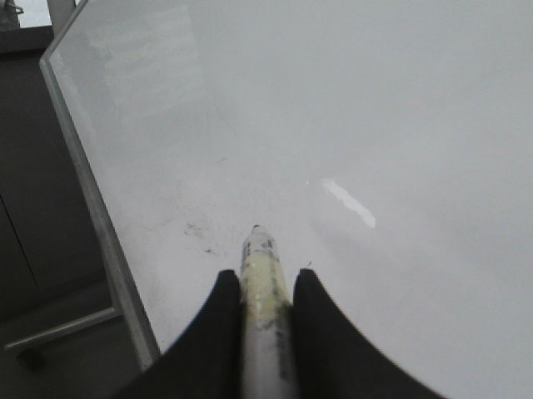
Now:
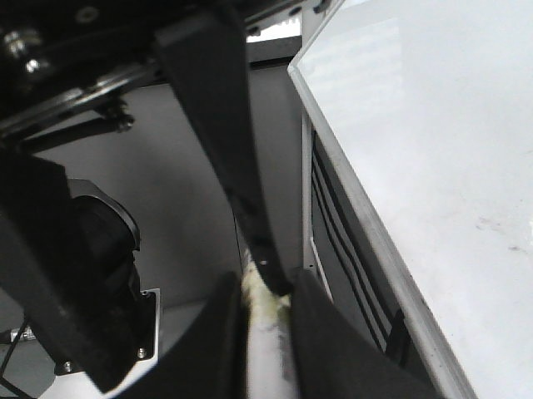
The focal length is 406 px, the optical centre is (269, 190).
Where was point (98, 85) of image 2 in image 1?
moved
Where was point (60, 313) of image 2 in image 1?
moved
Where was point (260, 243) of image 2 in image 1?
moved
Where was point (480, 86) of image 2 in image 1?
[191, 94]
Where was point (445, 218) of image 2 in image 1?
[164, 225]
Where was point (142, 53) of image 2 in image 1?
moved
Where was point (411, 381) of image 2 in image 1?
on the gripper
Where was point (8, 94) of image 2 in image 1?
moved
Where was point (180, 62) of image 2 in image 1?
moved
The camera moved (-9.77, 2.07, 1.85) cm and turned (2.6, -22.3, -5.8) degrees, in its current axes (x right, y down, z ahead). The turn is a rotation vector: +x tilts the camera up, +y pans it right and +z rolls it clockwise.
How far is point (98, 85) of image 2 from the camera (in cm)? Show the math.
In image 1: it moved, so can't triangulate
Depth by eye: about 11.0 cm
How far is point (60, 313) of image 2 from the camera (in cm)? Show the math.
In image 1: it moved, so can't triangulate
Depth by eye: about 10.5 cm
